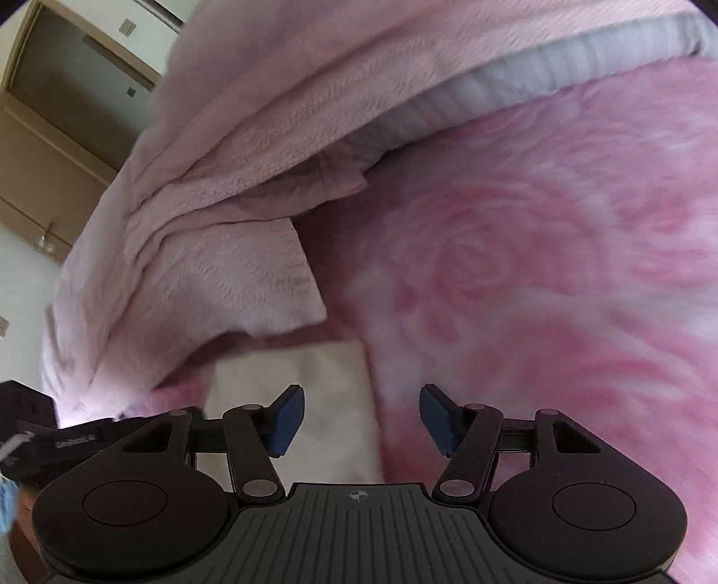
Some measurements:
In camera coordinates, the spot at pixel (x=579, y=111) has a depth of 13.5 cm.
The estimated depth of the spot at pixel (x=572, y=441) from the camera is 6.9 cm.
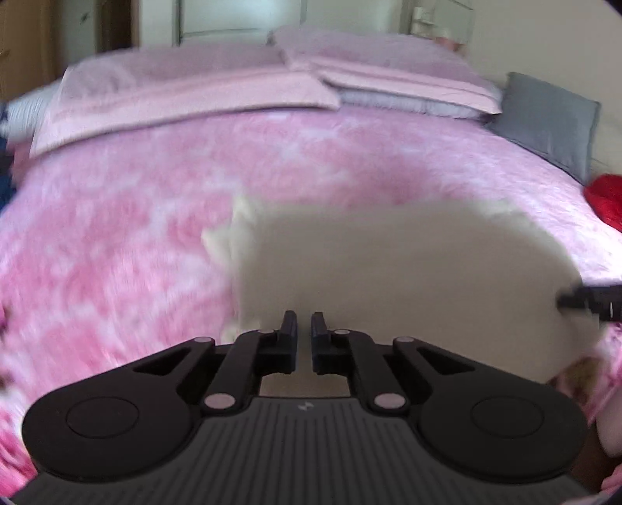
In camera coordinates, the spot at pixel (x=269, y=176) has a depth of 37.8 cm.
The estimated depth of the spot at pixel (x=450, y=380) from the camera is 6.4 cm.
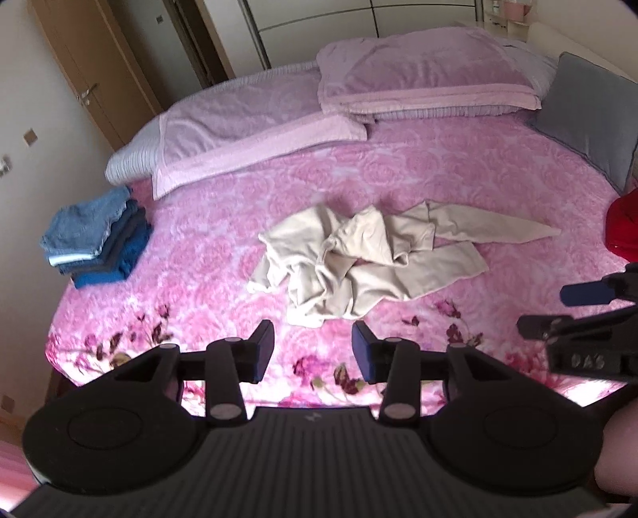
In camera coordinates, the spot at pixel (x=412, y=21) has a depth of 143.5 cm.
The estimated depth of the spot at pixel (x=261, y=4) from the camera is 140.1 cm.
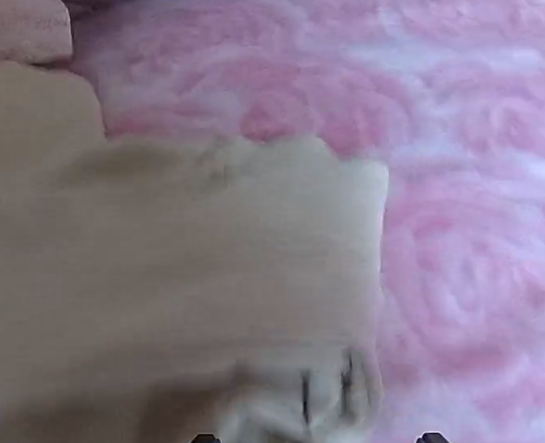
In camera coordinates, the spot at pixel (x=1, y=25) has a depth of 34.3 cm.
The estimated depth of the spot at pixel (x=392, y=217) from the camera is 24.4 cm.
